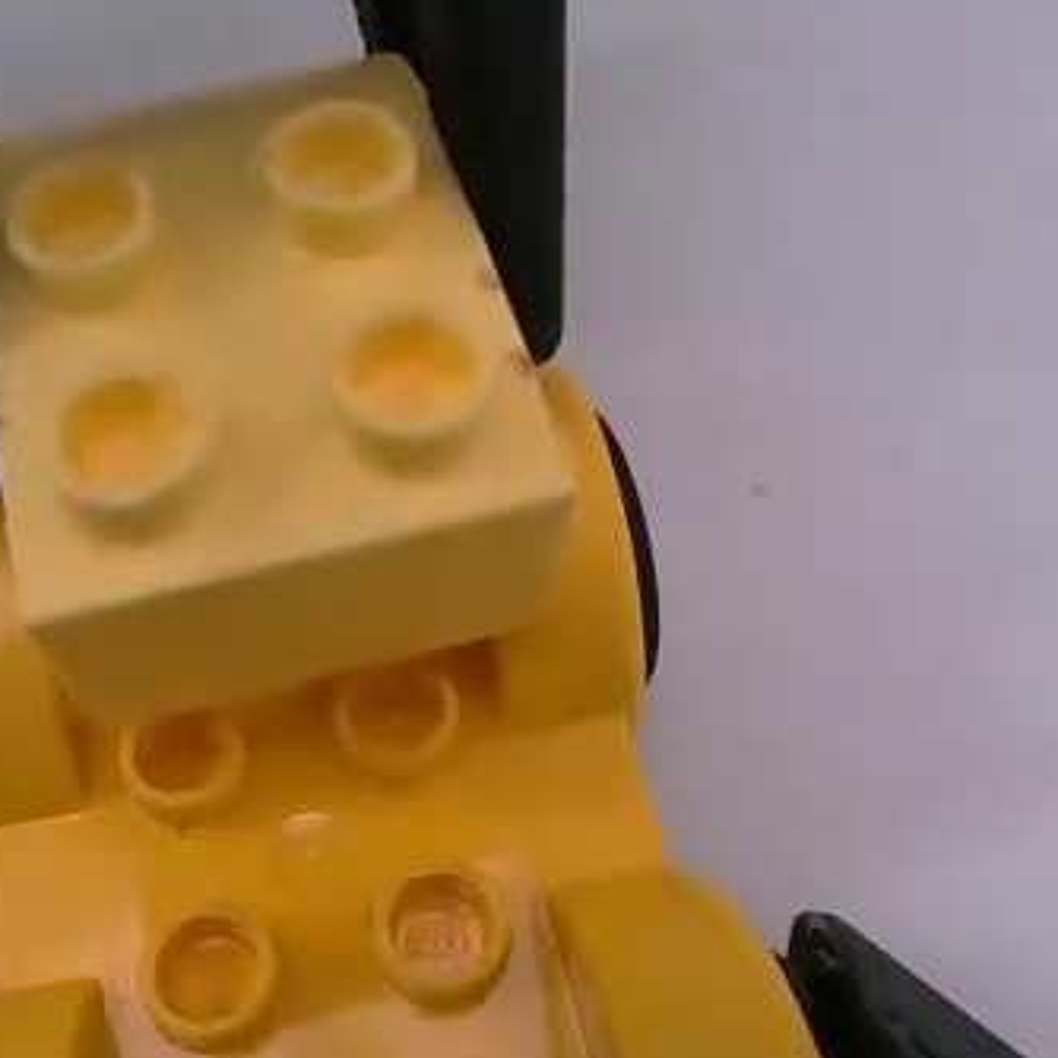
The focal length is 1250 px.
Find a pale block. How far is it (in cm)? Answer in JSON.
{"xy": [264, 365], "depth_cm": 7.5}
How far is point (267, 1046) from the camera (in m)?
0.081
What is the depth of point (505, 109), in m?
0.076
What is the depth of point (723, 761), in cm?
11.3
